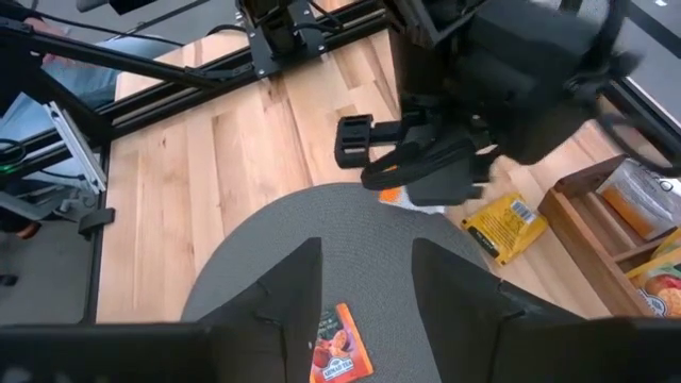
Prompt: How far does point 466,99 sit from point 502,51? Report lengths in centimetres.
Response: ~3.5 centimetres

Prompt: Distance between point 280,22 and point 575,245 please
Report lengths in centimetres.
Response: ~49.5 centimetres

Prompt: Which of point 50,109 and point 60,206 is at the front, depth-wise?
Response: point 50,109

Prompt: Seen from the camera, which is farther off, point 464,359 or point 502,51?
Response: point 502,51

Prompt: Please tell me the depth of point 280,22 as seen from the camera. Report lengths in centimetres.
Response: ~53.6 centimetres

